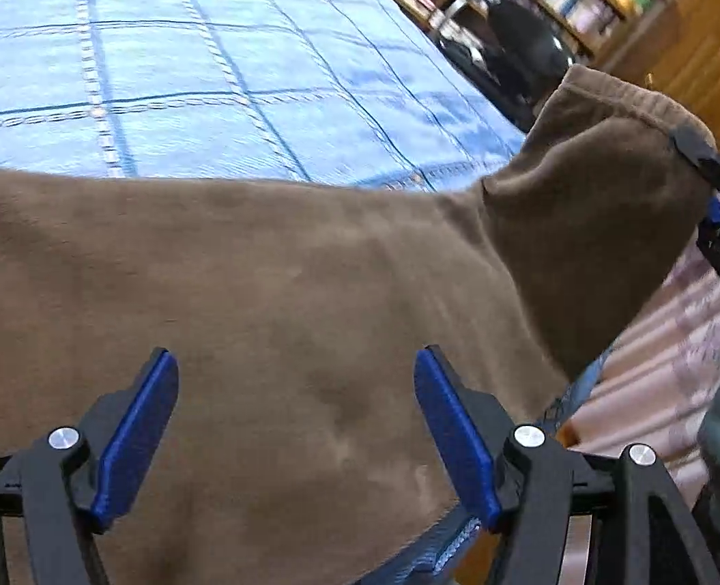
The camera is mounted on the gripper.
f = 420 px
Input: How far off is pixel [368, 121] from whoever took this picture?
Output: 40.2 cm
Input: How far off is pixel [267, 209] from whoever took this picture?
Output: 21.5 cm
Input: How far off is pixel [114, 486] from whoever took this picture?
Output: 6.3 cm
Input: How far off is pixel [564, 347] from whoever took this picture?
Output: 28.5 cm
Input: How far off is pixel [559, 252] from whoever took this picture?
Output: 28.4 cm
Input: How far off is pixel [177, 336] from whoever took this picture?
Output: 15.9 cm
